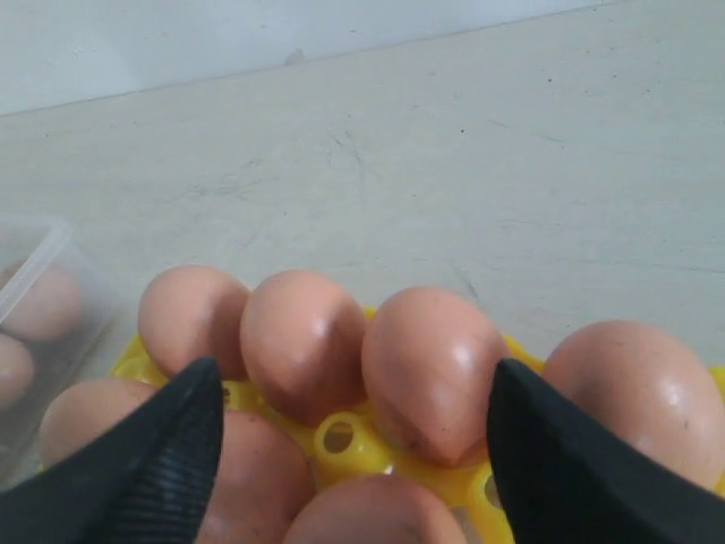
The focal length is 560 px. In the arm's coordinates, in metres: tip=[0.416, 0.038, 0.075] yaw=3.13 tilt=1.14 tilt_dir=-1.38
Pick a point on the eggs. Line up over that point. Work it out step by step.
Eggs: pixel (431, 374)
Where the gripper would land: (417, 470)
Error right in the picture ≈ 0.011 m
Error up in the picture ≈ 0.016 m
Picture right, in the arm's axes = (cos(yaw), sin(yaw)) = (cos(3.13), sin(3.13)) = (-1.000, 0.012)
Picture up, in the arm's axes = (-sin(yaw), cos(yaw)) = (-0.012, -1.000)
Move = error right · picture right + error up · picture up = 0.011 · (-1.000, 0.012) + 0.016 · (-0.012, -1.000) = (-0.011, -0.016) m
New position = tip + move = (0.416, 0.038) + (-0.011, -0.016) = (0.405, 0.022) m
Length of the move = √((-0.011)² + (-0.016)²) = 0.019 m
Lined up before moving (within 0.02 m)? 0.019 < 0.02, so yes
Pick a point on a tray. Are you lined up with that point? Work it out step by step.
Tray: pixel (340, 435)
Where the gripper would land: (417, 470)
Error right in the picture ≈ -0.022 m
Error up in the picture ≈ 0.014 m
Picture right, in the arm's axes = (cos(yaw), sin(yaw)) = (cos(3.13), sin(3.13)) = (-1.000, 0.012)
Picture up, in the arm's axes = (-sin(yaw), cos(yaw)) = (-0.012, -1.000)
Move = error right · picture right + error up · picture up = -0.022 · (-1.000, 0.012) + 0.014 · (-0.012, -1.000) = (0.022, -0.014) m
New position = tip + move = (0.416, 0.038) + (0.022, -0.014) = (0.438, 0.024) m
Length of the move = √(0.022² + (-0.014)²) = 0.026 m
Lined up (within 0.02 m)? 0.026 ≥ 0.02, so no
